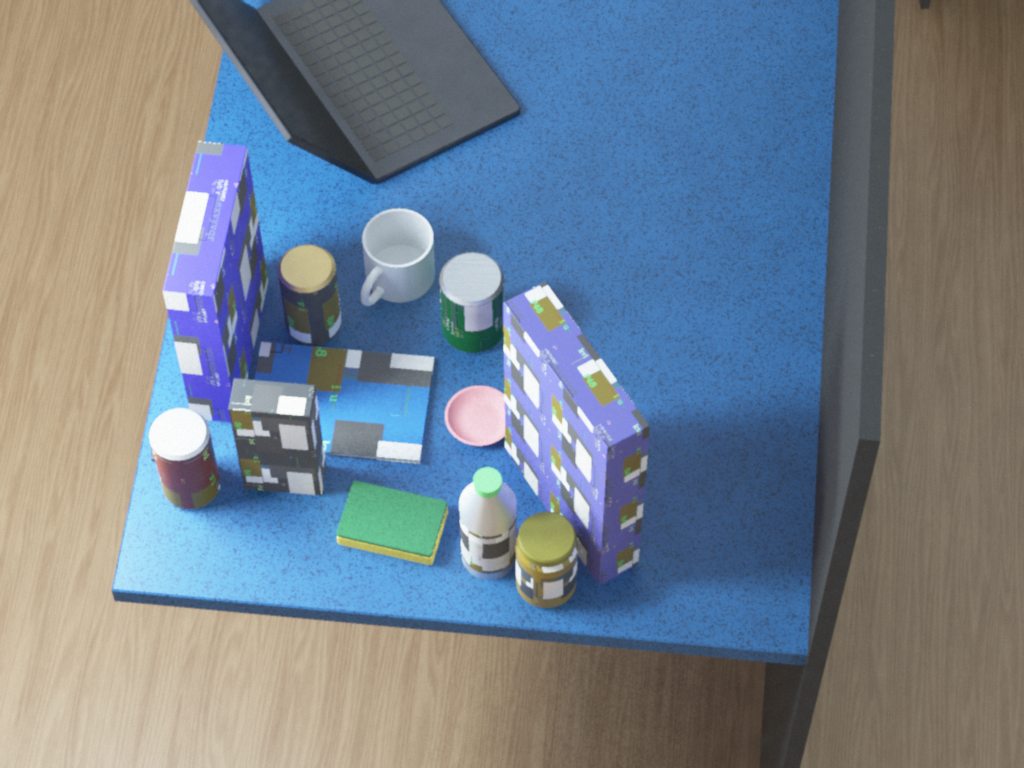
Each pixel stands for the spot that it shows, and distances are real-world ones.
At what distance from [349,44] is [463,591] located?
0.775 meters

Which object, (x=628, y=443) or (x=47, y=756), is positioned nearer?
(x=628, y=443)

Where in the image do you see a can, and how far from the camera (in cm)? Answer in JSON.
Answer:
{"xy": [185, 458], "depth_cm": 274.4}

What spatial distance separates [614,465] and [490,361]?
412 millimetres

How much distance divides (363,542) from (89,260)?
1312 millimetres

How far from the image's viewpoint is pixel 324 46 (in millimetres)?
3171

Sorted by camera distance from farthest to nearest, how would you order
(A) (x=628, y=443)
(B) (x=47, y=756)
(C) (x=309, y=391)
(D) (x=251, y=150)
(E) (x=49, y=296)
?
(E) (x=49, y=296) > (B) (x=47, y=756) > (D) (x=251, y=150) > (C) (x=309, y=391) > (A) (x=628, y=443)

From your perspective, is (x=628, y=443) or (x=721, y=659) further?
(x=721, y=659)

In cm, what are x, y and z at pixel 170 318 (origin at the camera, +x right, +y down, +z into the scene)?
(-36.9, -7.1, 272.1)

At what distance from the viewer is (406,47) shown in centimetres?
317.0

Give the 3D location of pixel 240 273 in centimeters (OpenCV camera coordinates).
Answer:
(-30.4, -12.4, 281.6)

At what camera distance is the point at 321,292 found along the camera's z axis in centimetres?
286.4

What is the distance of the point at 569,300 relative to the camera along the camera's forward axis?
2.988 metres

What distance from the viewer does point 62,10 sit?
4214 mm

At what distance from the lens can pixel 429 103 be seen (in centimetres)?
312.3

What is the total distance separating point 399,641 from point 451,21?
3.069ft

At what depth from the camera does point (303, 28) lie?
318.6 centimetres

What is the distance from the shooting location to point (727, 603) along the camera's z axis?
109.56 inches
